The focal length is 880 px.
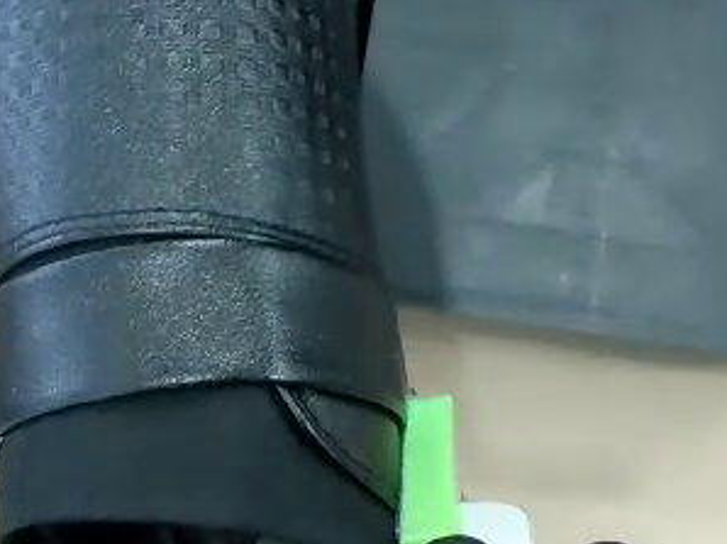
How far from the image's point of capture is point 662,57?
1.173ft

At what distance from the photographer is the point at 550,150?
36.6 centimetres

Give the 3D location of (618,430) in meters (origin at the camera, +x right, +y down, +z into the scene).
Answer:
(0.119, 0.076, 0.402)

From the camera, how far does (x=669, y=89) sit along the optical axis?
0.356 metres

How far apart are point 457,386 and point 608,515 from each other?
0.311 feet

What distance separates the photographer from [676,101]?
0.356 m

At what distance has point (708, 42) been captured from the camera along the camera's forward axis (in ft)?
1.158

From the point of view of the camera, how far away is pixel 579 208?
1.188 feet

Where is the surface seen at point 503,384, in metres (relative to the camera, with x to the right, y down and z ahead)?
(0.066, 0.054, 0.417)

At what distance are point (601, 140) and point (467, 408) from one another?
142 millimetres

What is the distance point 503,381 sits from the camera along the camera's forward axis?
417 millimetres

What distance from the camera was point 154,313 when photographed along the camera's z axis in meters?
0.113

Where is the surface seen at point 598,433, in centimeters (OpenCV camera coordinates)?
(11.0, 7.7, 40.3)

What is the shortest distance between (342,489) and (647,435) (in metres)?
0.319

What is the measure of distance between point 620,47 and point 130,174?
0.295m

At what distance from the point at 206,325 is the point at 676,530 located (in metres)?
0.336

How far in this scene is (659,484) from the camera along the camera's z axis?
0.391 m
